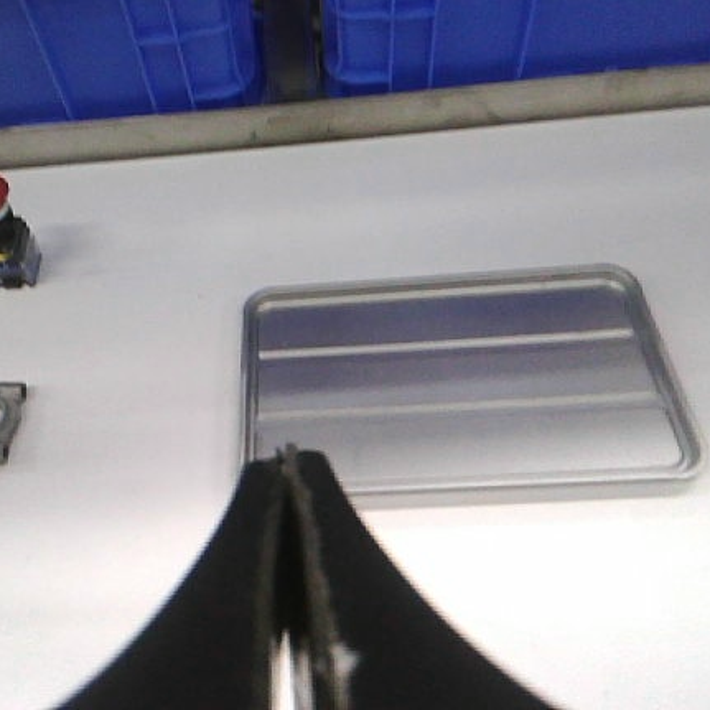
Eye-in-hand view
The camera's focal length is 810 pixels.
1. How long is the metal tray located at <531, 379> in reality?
9.1 in.
